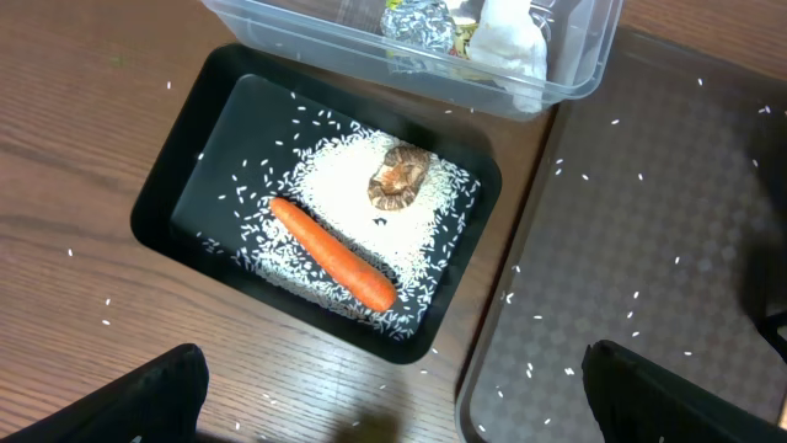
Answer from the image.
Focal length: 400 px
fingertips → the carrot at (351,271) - 24.6 cm
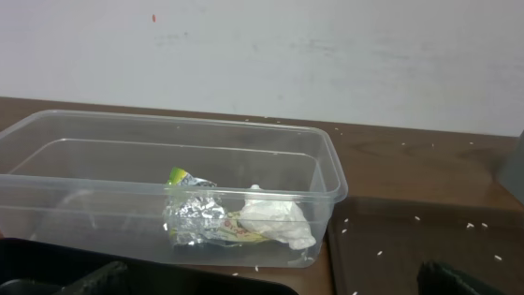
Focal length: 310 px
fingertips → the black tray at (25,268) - 26.9 cm
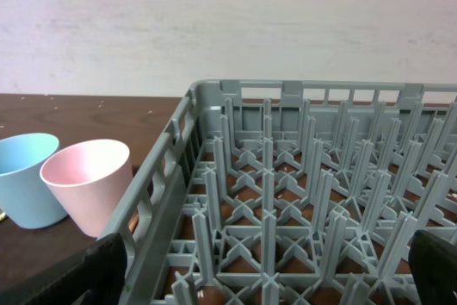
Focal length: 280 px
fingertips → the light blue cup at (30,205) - 29.9 cm
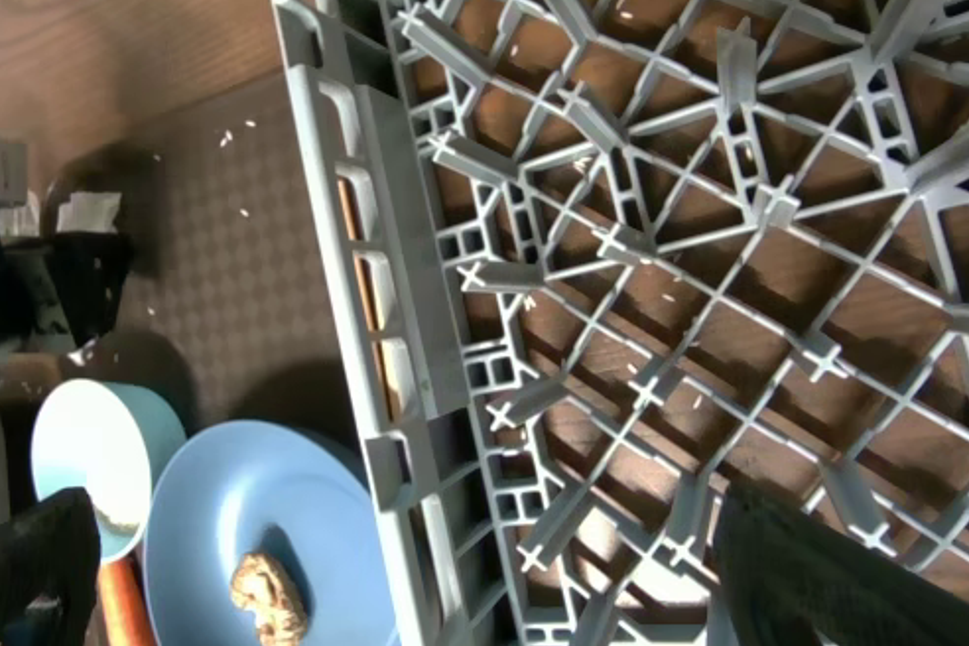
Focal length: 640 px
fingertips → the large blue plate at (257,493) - 32.7 cm
